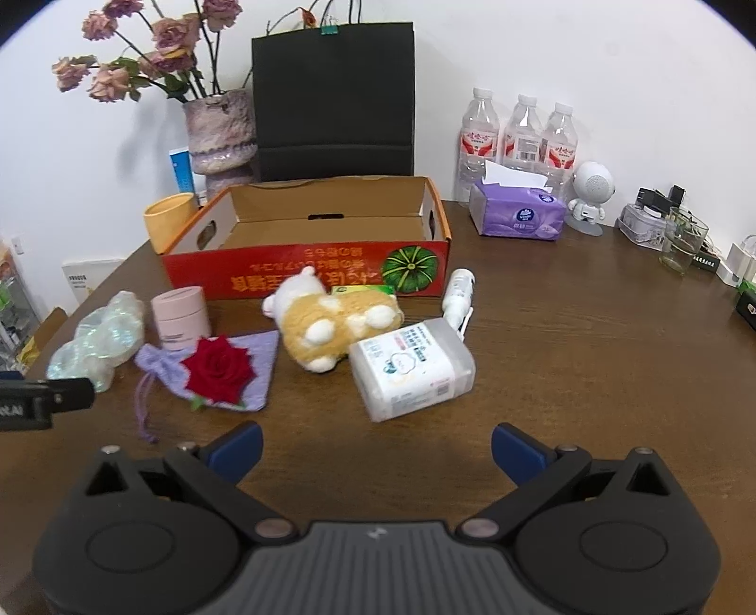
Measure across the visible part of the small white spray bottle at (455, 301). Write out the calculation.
True size ≈ 3.0 cm
Edge pixels: (443, 297), (471, 306)
Size in pixels = √((471 - 443)² + (306 - 297)²) = 29 px
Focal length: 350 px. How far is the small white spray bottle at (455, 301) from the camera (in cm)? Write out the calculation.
Depth = focal length · true size / size in pixels = 350 · 3.0 / 29 = 36.2 cm
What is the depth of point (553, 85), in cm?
44.3
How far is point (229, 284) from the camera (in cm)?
38.1
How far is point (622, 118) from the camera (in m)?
0.443
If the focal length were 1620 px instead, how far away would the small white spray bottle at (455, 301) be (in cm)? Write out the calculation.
Depth = focal length · true size / size in pixels = 1620 · 3.0 / 29 = 167.6 cm
